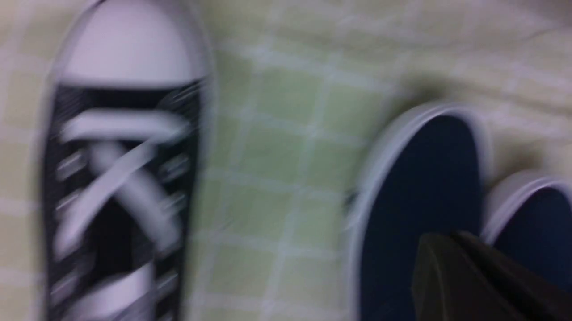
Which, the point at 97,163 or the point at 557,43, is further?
the point at 557,43

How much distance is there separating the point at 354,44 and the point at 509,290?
23.2cm

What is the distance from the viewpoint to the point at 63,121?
0.204m

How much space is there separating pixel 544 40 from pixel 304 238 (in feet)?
0.819

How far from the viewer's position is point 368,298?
26.5 cm

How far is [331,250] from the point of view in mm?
292

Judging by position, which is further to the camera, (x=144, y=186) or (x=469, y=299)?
(x=144, y=186)

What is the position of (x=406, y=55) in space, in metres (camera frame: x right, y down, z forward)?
(0.087, -0.081, 0.300)

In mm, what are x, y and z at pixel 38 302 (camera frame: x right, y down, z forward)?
(-156, 86, 252)

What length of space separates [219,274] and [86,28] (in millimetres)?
170

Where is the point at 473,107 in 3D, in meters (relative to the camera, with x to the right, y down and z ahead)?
(0.141, -0.045, 0.311)

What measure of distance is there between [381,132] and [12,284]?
0.261 metres

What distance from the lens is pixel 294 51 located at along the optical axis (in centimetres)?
28.2

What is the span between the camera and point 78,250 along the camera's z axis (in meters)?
0.197

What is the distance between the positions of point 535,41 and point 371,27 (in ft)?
0.459

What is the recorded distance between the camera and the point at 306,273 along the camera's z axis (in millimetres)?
289

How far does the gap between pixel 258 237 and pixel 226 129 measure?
0.078m

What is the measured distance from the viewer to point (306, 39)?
284 mm

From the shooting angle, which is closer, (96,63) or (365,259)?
(96,63)

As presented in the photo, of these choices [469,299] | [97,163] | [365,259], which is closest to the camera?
[469,299]

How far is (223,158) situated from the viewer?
10.79 inches

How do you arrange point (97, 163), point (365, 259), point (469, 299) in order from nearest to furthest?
point (469, 299)
point (97, 163)
point (365, 259)

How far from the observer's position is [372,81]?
0.968ft
